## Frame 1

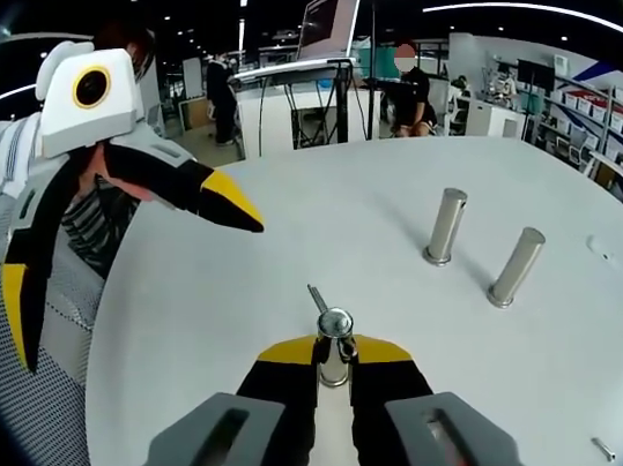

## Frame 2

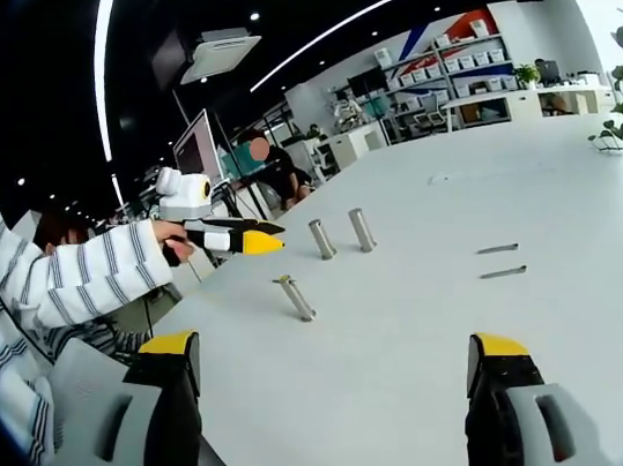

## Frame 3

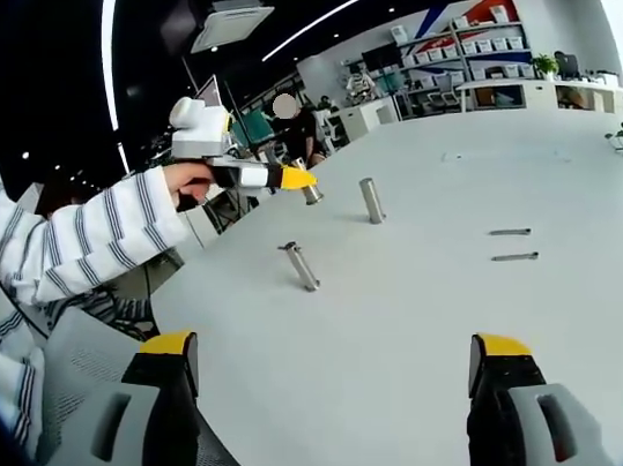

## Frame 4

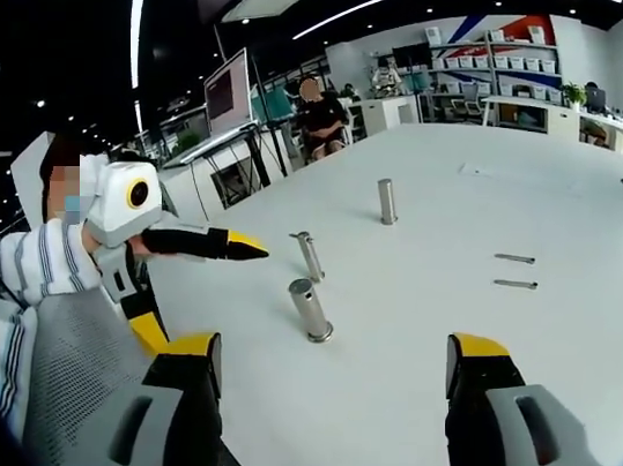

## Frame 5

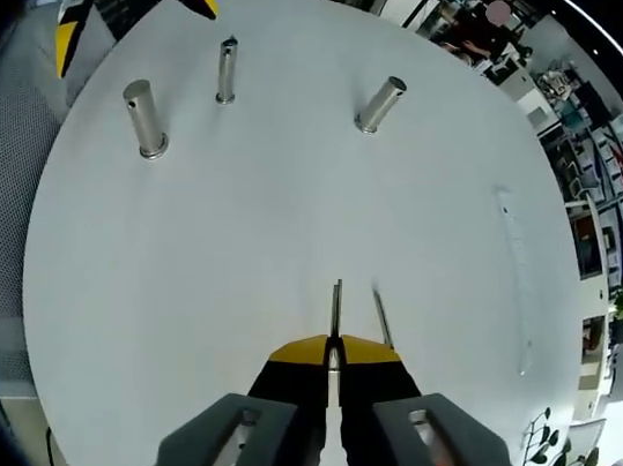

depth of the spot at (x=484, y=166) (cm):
30
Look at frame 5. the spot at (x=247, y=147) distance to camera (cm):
19
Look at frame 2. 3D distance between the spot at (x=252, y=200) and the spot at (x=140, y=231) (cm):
191
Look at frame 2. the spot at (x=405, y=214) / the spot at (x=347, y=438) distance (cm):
36
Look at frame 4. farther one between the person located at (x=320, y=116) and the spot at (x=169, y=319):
person located at (x=320, y=116)
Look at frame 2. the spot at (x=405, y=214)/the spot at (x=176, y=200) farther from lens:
spot at (x=405, y=214)
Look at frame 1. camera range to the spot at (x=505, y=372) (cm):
10
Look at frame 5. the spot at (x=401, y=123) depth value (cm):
26
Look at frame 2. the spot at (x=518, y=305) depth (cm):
15
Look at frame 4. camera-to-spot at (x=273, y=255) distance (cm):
36
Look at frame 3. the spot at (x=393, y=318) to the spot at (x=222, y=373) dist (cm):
18
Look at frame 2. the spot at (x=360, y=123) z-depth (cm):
420
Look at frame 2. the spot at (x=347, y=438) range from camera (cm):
13
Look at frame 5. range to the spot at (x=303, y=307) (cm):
16
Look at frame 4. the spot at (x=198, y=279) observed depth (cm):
35
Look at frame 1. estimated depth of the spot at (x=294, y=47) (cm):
398
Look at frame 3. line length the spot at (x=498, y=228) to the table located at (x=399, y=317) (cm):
16
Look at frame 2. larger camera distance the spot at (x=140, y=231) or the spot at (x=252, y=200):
spot at (x=252, y=200)
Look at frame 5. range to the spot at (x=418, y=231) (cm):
21
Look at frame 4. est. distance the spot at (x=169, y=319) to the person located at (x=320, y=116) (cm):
228
